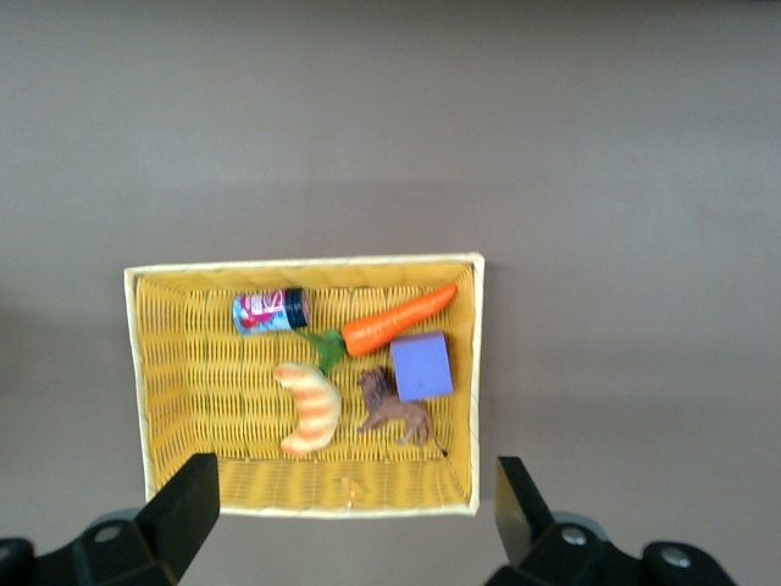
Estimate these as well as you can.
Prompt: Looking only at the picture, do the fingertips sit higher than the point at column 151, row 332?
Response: no

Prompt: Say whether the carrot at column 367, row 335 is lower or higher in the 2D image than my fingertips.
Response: higher

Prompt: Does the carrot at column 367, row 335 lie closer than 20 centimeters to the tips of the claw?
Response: no

